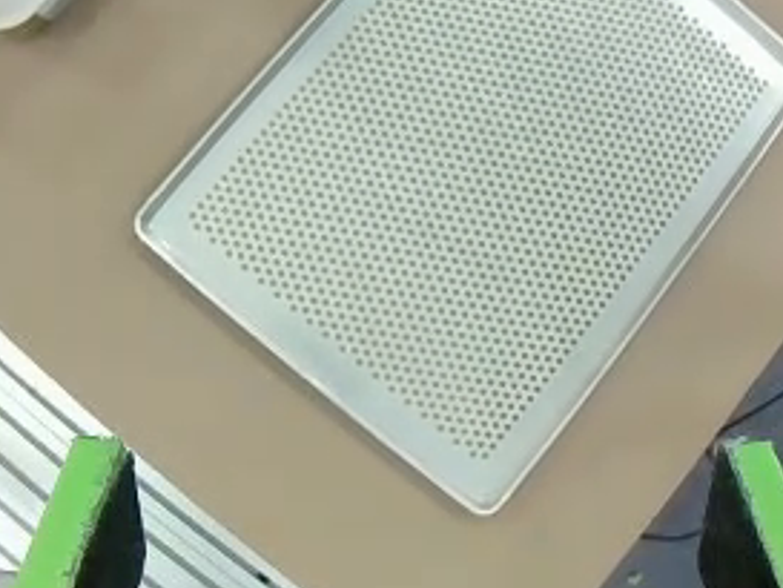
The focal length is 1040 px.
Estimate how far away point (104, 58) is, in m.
0.688
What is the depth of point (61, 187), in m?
0.671
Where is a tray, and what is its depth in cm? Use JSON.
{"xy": [451, 199], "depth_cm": 70.2}
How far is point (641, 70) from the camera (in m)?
0.732
